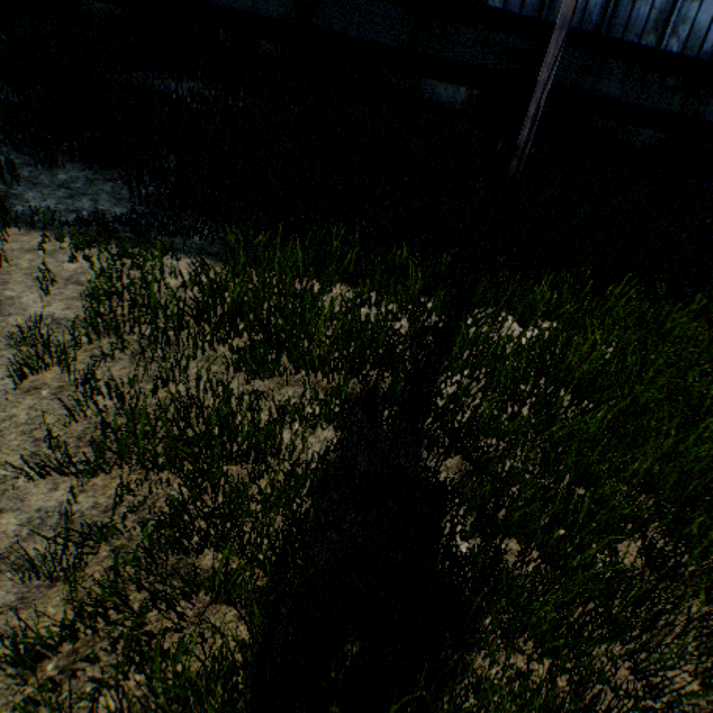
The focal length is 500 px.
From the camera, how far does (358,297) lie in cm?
591

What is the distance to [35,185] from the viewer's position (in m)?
6.99

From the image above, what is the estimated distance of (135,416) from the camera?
3.60m

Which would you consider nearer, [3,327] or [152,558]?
[152,558]

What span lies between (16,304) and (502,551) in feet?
16.2

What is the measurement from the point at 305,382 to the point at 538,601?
255 cm

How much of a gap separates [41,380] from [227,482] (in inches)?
73.9

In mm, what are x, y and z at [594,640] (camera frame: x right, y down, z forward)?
(1508, 1797, 2851)

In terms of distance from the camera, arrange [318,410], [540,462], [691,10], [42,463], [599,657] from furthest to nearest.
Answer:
[691,10] > [318,410] > [540,462] > [42,463] > [599,657]

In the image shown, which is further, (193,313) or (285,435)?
(193,313)

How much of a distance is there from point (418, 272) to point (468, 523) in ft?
10.0

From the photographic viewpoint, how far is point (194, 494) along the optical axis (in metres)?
3.42

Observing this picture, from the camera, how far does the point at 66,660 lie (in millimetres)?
2777

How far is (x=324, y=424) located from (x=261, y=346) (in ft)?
2.95

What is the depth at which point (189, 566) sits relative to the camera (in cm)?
326

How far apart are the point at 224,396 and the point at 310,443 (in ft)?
2.76

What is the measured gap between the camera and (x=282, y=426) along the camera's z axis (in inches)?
164

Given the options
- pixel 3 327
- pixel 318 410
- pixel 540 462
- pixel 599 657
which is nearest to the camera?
pixel 599 657

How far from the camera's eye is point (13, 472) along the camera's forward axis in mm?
3683

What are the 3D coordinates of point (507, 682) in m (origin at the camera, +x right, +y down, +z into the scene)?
(0.90, 1.95, 2.71)

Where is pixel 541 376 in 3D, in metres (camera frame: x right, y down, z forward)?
(1.99, 0.23, 5.14)

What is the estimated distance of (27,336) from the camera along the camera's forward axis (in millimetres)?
4655

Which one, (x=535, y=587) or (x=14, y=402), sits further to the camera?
(x=14, y=402)
